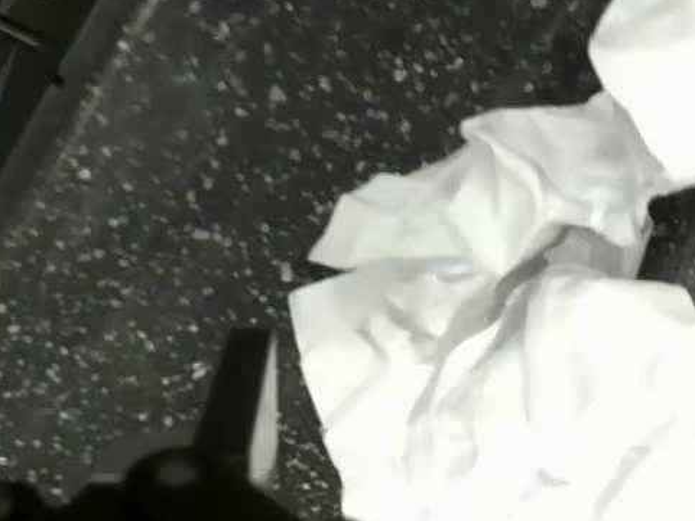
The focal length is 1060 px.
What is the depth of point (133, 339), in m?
0.23
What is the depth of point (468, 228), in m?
0.20
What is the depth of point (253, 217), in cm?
22.2
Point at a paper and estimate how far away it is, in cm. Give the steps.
Pixel: (520, 377)
Edges: (330, 454), (691, 302)
Apparent size = sqrt((691 - 330)**2 + (454 - 302)**2) = 392 px
Real size ~ 7.7 cm
Distance = focal length * real size / apparent size = 1060 * 7.7 / 392 = 20.8 cm
